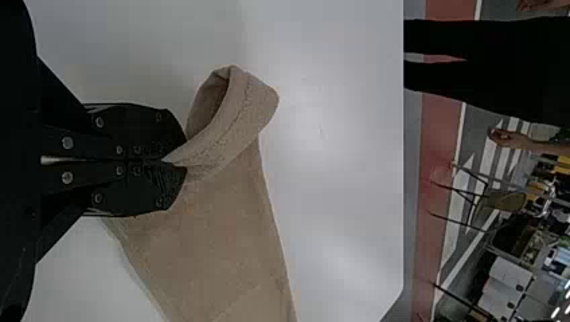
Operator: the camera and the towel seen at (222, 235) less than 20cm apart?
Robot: No
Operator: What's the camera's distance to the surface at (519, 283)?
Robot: 631cm
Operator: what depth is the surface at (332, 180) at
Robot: 47cm
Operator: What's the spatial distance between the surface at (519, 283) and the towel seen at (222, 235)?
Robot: 834cm
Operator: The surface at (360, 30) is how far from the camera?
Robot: 39cm
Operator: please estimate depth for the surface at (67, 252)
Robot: 25cm
